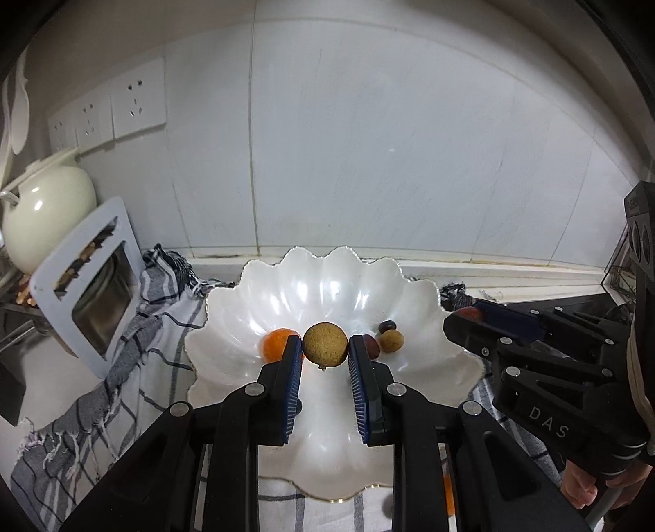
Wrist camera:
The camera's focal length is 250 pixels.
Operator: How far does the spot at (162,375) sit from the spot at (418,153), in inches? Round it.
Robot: 16 inches
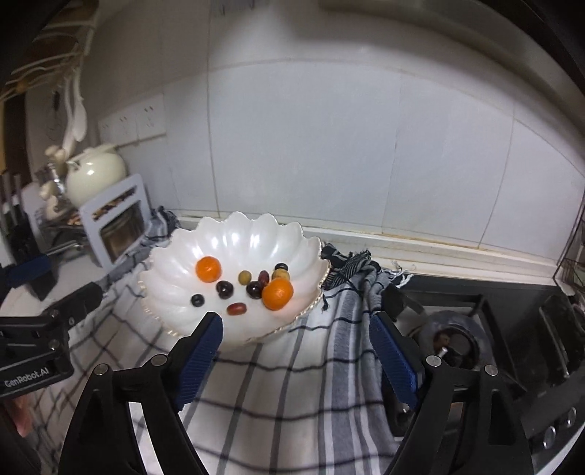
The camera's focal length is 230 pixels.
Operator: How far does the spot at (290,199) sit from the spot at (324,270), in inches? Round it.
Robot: 7 inches
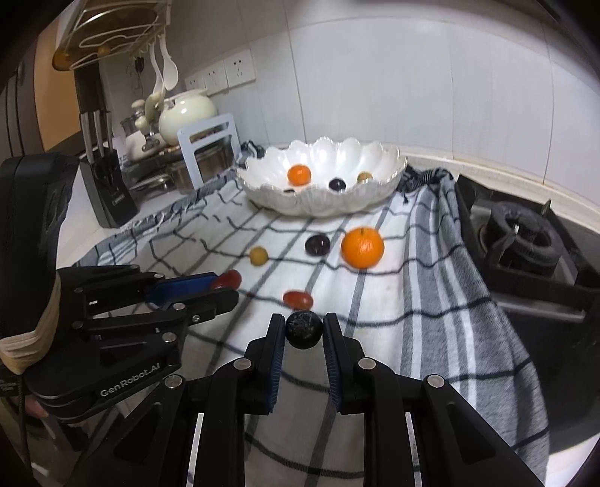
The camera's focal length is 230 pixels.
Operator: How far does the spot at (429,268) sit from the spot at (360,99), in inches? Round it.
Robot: 15 inches
